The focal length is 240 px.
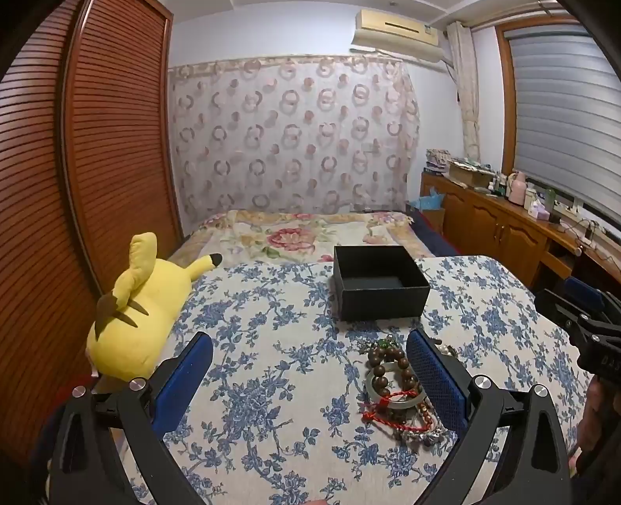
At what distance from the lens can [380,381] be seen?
22.4 centimetres

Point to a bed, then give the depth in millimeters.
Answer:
(303, 233), 1334 millimeters

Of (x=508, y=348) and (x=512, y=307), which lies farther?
(x=512, y=307)

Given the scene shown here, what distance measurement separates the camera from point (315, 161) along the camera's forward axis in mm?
2080

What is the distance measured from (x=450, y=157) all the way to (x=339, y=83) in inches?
48.80

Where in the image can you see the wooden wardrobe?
(75,174)

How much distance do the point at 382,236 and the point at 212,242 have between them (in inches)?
35.50

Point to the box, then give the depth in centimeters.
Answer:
[379,282], 41.6 centimeters

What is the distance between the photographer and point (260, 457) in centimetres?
16.2

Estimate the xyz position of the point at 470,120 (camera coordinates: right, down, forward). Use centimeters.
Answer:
(145.9, -123.5, 162.0)

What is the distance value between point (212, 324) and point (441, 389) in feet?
1.08

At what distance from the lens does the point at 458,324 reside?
0.31 m

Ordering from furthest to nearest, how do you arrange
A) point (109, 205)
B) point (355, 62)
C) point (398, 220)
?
1. point (355, 62)
2. point (398, 220)
3. point (109, 205)

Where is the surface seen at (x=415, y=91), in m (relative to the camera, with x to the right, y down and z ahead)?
(1.010, -1.569, 1.796)

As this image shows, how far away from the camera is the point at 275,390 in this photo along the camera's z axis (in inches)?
9.27

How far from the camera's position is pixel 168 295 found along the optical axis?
56.4 cm

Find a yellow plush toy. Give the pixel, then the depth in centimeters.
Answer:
(134,311), 45.7 centimeters

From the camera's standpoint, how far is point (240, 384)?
24.0 centimetres

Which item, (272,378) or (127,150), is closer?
(272,378)

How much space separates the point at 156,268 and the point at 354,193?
1.96 metres

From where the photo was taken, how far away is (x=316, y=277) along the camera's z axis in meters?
0.43
